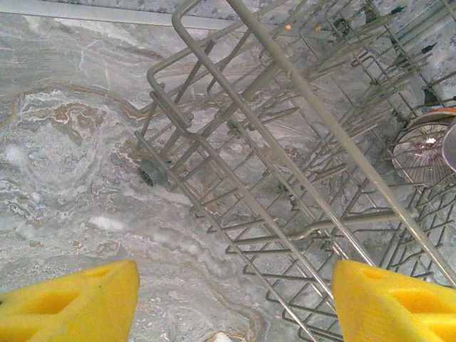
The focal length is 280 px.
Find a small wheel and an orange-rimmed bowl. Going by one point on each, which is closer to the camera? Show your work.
Small wheel: pixel (153, 171), depth ≈ 28.7 cm
Orange-rimmed bowl: pixel (420, 146), depth ≈ 47.2 cm
Depths: 28.7 < 47.2
Answer: small wheel
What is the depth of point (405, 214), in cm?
12.2
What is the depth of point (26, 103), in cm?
29.0
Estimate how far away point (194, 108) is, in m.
0.362
